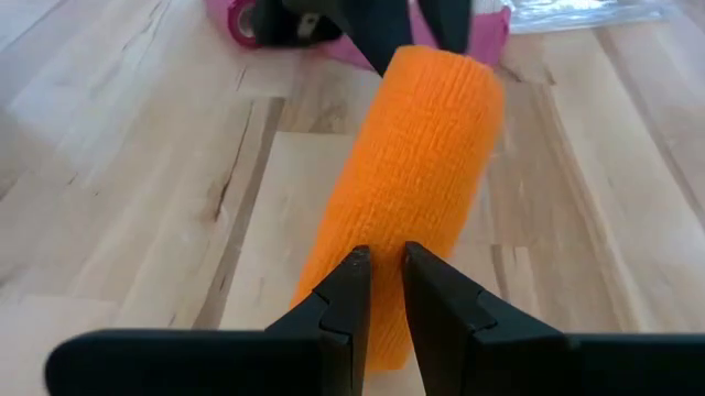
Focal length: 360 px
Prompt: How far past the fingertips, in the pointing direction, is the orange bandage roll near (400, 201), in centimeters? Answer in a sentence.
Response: The forward offset of the orange bandage roll near (400, 201) from the gripper's fingertips along the gripper's pointing direction is 1.0 centimeters.

